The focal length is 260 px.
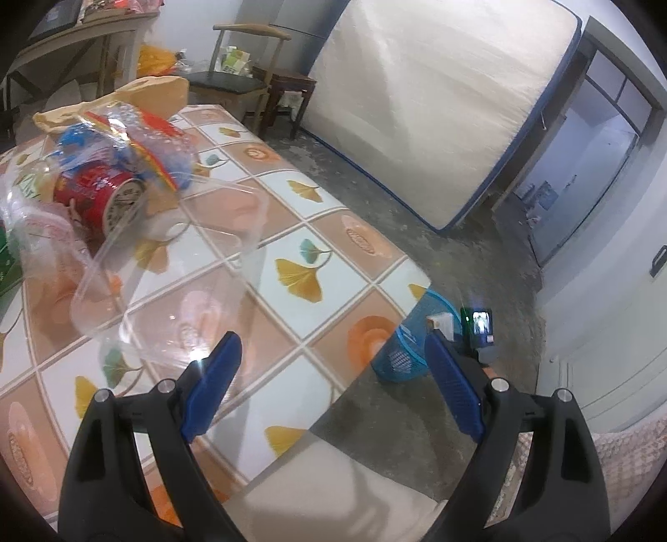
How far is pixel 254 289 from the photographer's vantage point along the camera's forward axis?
198mm

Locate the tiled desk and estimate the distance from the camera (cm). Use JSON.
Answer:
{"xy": [300, 271], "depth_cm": 22.7}

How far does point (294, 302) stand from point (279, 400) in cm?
8.0

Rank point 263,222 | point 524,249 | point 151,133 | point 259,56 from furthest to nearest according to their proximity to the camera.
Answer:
1. point 524,249
2. point 259,56
3. point 263,222
4. point 151,133

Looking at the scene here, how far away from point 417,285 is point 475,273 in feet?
4.11

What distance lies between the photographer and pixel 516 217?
2754 millimetres

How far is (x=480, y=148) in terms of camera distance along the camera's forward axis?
1076 mm

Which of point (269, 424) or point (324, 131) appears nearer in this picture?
point (269, 424)

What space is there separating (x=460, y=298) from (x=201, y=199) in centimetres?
114.4

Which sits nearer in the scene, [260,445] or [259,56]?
[260,445]

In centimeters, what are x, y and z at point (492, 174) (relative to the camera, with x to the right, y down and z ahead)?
(82.9, -48.1, 109.6)

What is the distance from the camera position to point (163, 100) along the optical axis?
0.575ft

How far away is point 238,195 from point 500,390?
0.28m

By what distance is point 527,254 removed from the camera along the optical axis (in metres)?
2.00

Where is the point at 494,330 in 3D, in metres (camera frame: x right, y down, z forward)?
(0.779, 0.309, 1.043)

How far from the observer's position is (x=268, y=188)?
289 mm

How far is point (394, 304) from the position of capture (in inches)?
9.53

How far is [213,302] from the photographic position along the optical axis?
0.18m
